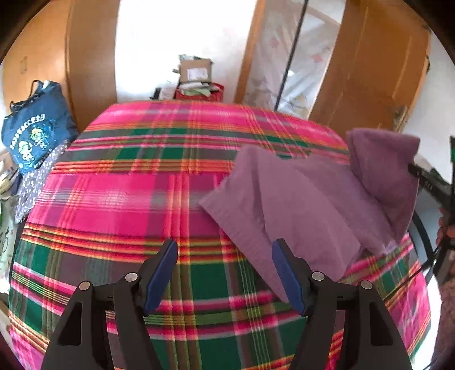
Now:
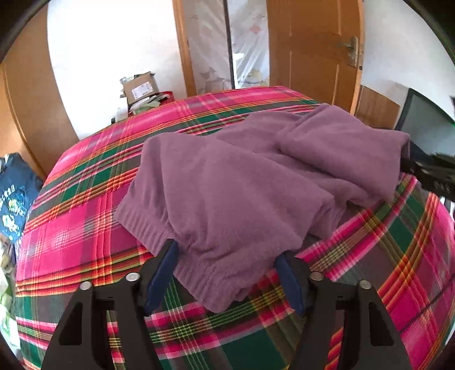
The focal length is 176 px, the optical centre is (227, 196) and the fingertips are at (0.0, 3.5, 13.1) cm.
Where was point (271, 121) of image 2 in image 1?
[327, 167]
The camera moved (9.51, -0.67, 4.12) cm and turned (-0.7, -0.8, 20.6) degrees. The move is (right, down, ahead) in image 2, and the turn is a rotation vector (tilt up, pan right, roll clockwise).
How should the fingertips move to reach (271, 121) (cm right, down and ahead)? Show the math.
Same point in image 1: (327, 167)
Lens distortion: too large to triangulate
Depth ≈ 23.6 cm
Right of the camera ≈ 6.5 cm
Down from the camera ≈ -11.0 cm
From the fingertips = (right, down, depth) − fingertips = (6.5, -11.0, 23.6) − (0.0, 3.5, 13.1) = (6.5, -14.5, 10.5) cm
Between the fingers? no
